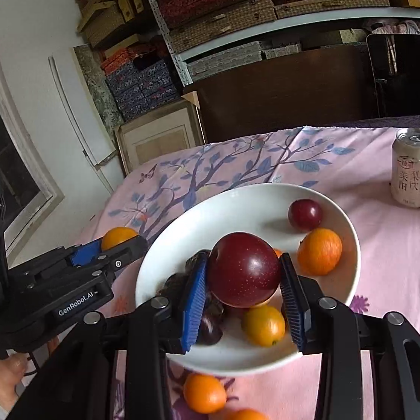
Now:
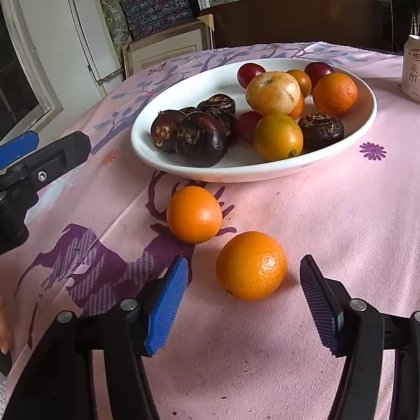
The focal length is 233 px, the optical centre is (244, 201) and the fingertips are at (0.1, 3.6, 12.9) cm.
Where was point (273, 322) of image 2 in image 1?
out of view
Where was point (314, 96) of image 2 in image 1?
[298, 258]
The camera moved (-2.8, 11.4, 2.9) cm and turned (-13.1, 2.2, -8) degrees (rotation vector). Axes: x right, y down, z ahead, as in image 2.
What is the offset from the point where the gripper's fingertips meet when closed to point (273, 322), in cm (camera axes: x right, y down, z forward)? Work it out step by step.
In image 1: out of view, so can't triangulate
Estimated depth: about 11.4 cm
Right of the camera: about 1.6 cm
Down from the camera: about 6.6 cm
Offset = (right, down, depth) - fingertips = (1.6, 6.6, 11.4) - (0.1, 3.6, 12.9) = (1.5, 3.0, -1.5) cm
If I closed now, would that point be between the fingertips? no
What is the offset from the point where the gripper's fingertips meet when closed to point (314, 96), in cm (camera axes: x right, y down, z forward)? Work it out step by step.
In image 1: (298, 258)
Lens distortion: too large to triangulate
Estimated depth: about 20.4 cm
Right of the camera: about 6.8 cm
Down from the camera: about -10.2 cm
Offset = (right, down, depth) - fingertips = (6.8, -10.2, 20.4) - (0.1, 3.6, 12.9) = (6.7, -13.8, 7.5) cm
If I closed now, would that point be between the fingertips? no
